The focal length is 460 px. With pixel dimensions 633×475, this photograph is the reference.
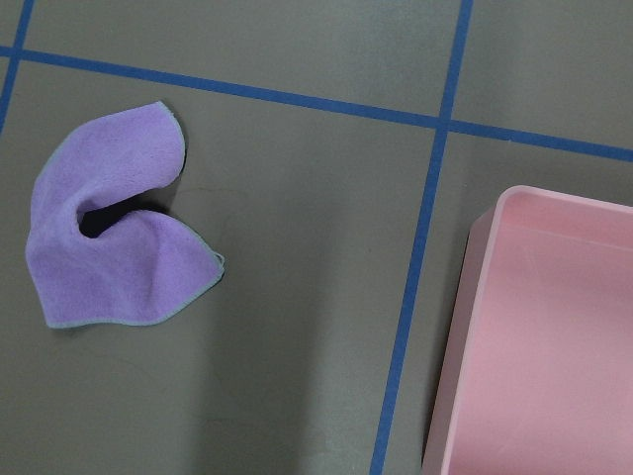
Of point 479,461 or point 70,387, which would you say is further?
point 70,387

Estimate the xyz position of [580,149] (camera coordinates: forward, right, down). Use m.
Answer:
(0.381, 0.219, -0.072)

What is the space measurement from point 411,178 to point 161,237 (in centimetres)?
22.3

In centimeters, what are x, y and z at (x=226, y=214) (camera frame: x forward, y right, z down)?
(40.6, -8.1, -1.9)

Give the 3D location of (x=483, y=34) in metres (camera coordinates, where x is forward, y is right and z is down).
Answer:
(0.394, 0.143, -0.174)

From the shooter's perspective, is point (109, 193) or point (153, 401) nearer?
point (109, 193)

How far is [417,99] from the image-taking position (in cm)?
39.5

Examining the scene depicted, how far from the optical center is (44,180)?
0.41 m

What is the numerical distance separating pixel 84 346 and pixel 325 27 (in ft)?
1.17

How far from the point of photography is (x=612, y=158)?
37.8 centimetres

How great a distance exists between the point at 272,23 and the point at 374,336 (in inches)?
11.46

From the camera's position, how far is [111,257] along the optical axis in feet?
1.17

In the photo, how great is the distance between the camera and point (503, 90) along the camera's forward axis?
389mm

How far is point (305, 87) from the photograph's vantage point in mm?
405

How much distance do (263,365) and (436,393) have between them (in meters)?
0.15

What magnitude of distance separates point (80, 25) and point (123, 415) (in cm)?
36.0

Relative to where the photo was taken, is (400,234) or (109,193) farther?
(400,234)

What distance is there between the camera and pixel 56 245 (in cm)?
35.4

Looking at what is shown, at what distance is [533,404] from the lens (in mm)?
369

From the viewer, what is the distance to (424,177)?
1.281ft

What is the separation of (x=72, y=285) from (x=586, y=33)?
19.25 inches
